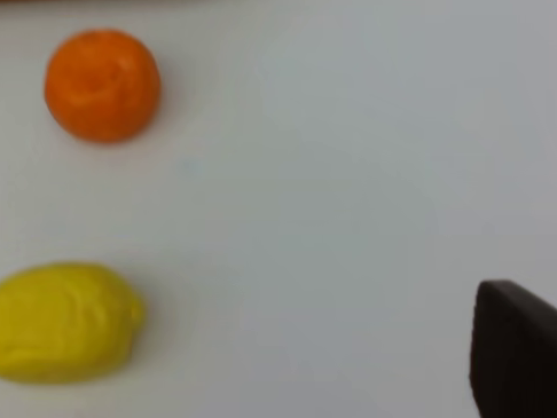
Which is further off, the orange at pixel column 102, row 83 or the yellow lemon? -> The orange
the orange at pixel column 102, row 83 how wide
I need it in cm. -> ~6.8 centimetres
